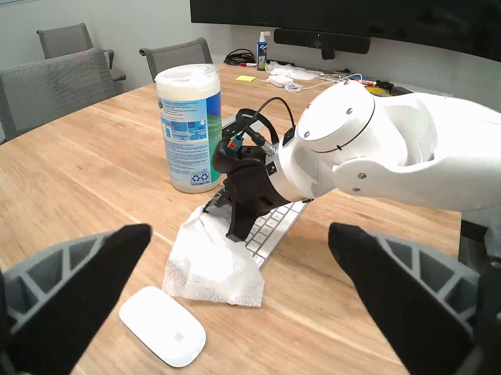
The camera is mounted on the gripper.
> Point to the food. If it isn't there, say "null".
null
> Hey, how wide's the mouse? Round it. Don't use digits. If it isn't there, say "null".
six centimetres
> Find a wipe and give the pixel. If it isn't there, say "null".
(x=211, y=266)
